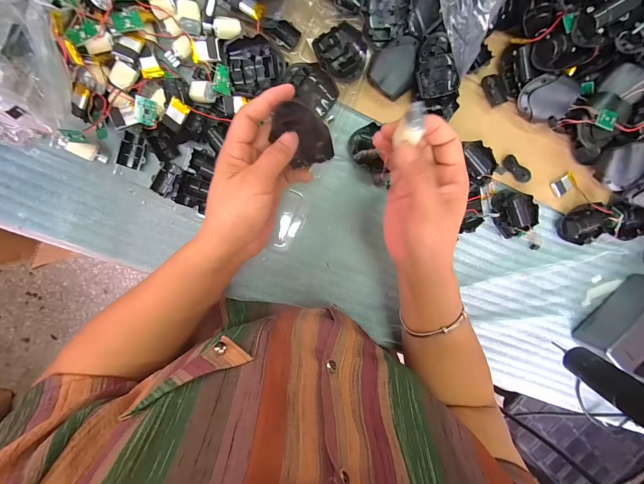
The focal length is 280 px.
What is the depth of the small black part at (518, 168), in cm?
35.7
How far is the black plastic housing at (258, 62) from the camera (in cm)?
28.8
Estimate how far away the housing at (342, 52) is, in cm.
31.2
